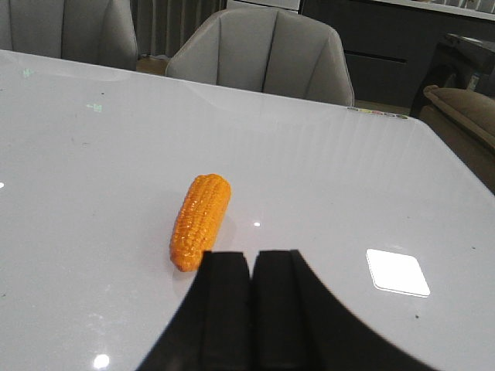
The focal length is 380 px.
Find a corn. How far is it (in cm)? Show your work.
Position in the image: (199, 221)
Endpoints: (178, 215), (219, 229)
Size in pixels = √((219 - 178)² + (229 - 215)²) = 43 px
Real size ≈ 4.2 cm
Depth = focal length · real size / size in pixels = 380 · 4.2 / 43 = 37.1 cm
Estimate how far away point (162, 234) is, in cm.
39.2
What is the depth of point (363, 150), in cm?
67.1
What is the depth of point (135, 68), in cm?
106.8
